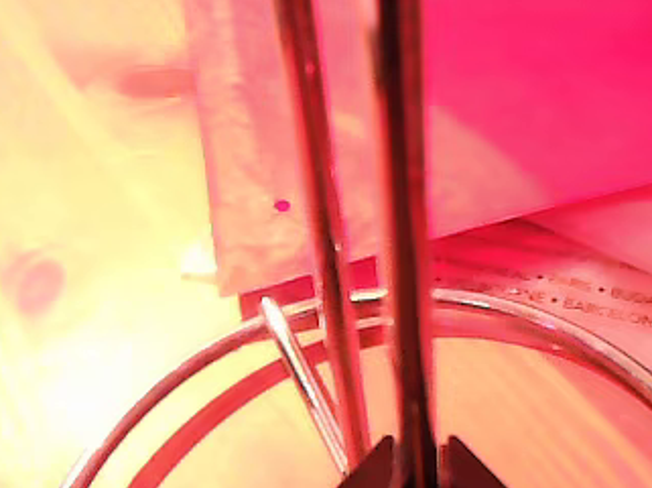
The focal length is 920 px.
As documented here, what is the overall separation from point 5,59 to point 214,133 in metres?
0.090

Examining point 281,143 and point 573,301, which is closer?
point 573,301

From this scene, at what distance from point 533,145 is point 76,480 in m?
0.135

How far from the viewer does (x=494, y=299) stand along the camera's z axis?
210 millimetres

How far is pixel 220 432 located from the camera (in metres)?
0.200

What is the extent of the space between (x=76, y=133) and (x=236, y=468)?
5.17 inches

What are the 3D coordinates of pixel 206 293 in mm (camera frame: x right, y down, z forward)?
(-29, 12, 228)

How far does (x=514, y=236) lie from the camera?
0.736ft

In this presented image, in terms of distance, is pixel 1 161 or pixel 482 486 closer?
pixel 482 486

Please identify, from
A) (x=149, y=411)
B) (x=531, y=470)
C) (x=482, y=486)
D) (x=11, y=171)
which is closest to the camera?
(x=482, y=486)

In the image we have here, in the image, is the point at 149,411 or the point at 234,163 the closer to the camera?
the point at 149,411

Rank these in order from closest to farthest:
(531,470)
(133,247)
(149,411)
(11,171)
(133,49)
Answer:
(531,470), (149,411), (133,247), (11,171), (133,49)

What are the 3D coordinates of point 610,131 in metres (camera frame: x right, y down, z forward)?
(0.074, -0.029, 0.235)

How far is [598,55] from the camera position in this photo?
0.259 meters

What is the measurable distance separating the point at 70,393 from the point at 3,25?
167 mm

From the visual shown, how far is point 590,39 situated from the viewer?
0.866 feet

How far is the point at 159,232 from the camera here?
0.246 meters

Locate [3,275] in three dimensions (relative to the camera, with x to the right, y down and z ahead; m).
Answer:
(-0.082, 0.008, 0.244)

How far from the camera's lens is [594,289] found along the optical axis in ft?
0.687

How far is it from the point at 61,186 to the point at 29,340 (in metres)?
0.055

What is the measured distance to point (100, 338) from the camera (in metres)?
0.224

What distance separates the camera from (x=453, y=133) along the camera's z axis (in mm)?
241

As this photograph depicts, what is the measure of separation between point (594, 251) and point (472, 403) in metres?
0.052
